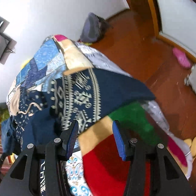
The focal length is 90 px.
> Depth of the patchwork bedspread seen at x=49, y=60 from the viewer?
50.4 cm
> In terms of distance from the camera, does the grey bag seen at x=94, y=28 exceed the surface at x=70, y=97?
yes
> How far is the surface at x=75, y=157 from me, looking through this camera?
13.1 cm
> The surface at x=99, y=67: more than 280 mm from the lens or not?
yes
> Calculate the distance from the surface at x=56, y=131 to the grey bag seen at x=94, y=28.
128.6 cm
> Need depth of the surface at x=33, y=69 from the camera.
51.9 cm
